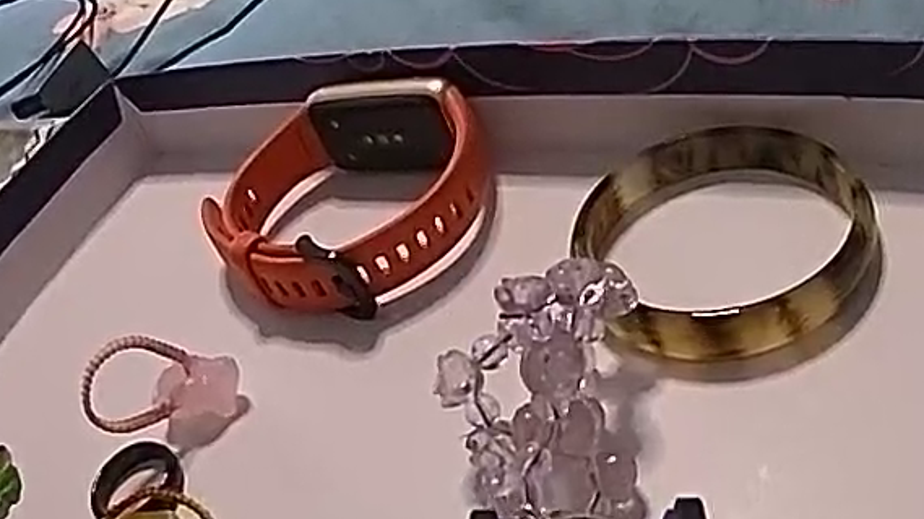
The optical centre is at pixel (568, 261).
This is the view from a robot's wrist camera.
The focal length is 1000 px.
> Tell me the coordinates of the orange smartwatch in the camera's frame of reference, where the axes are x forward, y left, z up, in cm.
[24.5, 5.2, 4.2]
